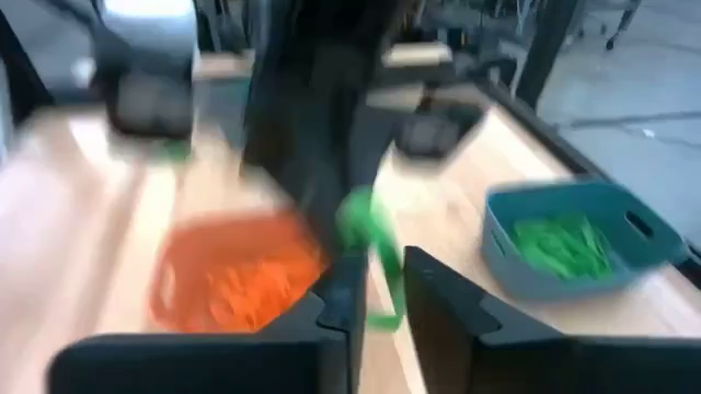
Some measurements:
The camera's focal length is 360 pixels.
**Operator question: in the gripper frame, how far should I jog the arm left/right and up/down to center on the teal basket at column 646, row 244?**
Right 25.9 centimeters / down 9.7 centimeters

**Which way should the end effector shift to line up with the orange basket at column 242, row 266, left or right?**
Left

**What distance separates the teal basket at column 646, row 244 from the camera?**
32.4 centimeters

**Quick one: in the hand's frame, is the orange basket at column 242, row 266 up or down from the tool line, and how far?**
Down 11.0 centimeters

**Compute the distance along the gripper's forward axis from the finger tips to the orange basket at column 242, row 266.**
17.7 centimeters

